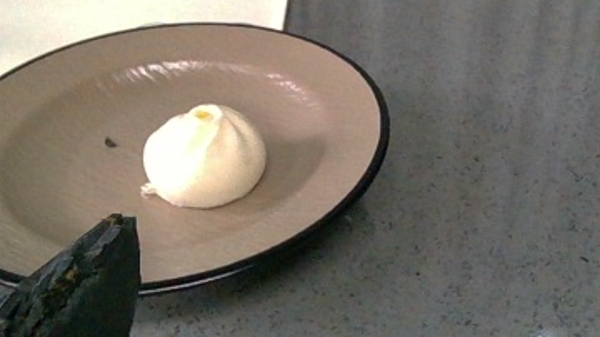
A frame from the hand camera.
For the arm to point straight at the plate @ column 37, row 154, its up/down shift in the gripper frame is 131 millimeters down.
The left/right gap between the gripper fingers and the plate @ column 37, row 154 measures 165 millimeters left.
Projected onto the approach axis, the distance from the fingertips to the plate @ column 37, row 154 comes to 201 millimeters.
